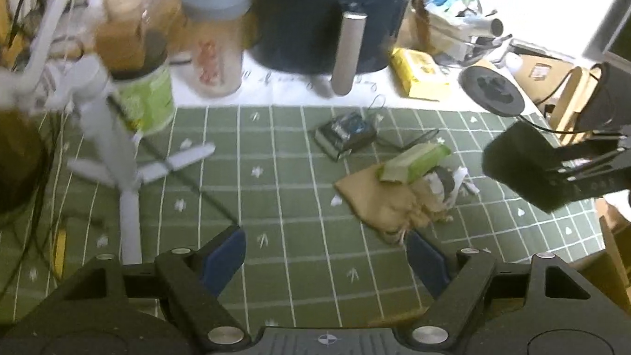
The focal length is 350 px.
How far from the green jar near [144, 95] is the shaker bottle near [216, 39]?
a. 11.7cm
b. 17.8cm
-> a.
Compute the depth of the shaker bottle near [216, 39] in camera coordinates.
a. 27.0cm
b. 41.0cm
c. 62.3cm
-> b.
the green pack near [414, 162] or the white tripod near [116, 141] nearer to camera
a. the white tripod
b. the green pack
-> a.
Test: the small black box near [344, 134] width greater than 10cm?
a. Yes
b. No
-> b.
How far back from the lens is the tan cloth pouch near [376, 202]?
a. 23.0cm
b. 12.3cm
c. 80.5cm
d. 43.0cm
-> d.
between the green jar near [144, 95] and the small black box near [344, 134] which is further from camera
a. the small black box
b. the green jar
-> a.
